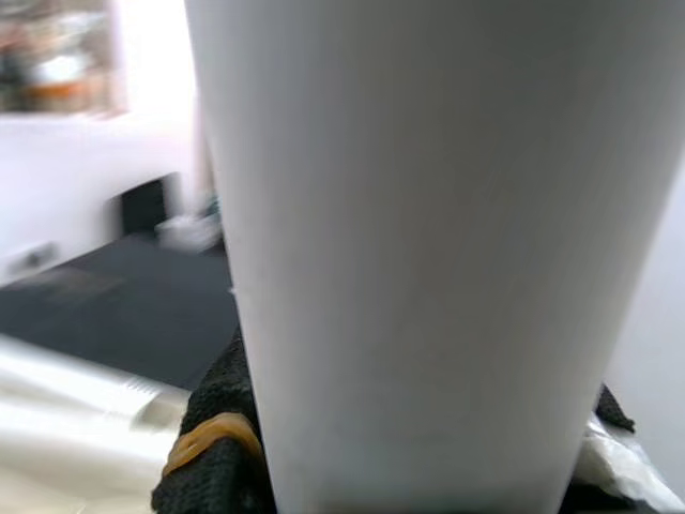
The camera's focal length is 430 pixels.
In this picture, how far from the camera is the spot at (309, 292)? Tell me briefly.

Maybe 5.1 cm.

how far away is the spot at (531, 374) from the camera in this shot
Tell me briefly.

Depth: 5.2 cm.

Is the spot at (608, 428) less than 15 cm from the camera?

yep

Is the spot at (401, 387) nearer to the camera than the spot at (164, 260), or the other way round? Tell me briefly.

The spot at (401, 387), by the look of it.

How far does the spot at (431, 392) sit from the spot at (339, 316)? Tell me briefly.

roughly 1.5 cm

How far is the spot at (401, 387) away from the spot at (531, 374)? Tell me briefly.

Best guess: 1.6 cm.

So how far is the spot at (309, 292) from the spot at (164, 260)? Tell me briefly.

~79.4 cm

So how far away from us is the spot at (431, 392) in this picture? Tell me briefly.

It's about 5.3 cm away.

